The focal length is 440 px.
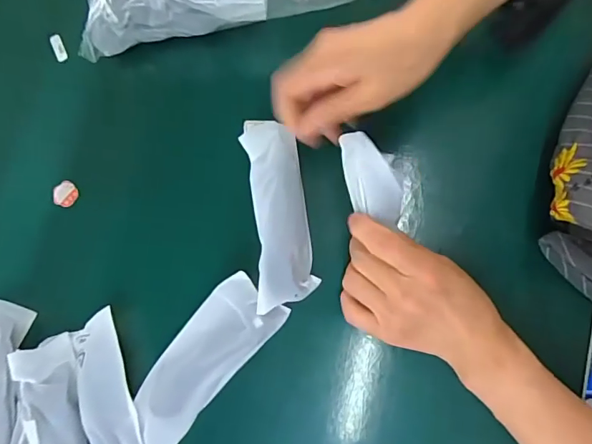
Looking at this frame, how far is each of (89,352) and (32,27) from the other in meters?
0.426

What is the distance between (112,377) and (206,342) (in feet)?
0.267

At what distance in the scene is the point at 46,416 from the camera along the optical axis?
0.349 metres

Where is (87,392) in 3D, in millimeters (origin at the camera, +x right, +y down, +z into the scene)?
(-163, 133, 344)

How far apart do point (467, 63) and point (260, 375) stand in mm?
318

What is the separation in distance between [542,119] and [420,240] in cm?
15.4

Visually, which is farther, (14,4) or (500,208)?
(14,4)

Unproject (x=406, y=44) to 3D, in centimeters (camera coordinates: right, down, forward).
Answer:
(7.5, -12.0, 29.6)

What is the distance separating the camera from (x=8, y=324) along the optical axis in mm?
370

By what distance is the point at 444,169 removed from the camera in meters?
0.381

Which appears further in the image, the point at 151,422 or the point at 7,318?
the point at 7,318

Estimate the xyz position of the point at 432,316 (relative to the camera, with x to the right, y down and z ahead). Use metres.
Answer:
(0.091, 0.063, 0.294)

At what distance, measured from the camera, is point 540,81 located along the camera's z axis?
37.8cm

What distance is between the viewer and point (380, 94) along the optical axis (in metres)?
0.306

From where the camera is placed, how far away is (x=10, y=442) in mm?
353

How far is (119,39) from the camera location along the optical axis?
0.406m

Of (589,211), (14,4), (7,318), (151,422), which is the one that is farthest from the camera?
(14,4)

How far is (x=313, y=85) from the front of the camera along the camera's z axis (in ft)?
1.010

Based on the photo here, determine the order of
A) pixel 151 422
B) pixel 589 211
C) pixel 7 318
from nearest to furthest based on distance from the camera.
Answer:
pixel 589 211 → pixel 151 422 → pixel 7 318

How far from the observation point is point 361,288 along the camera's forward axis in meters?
0.319

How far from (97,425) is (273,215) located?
21.0 cm

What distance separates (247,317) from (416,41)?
0.236 meters

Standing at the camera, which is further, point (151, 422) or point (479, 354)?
point (151, 422)
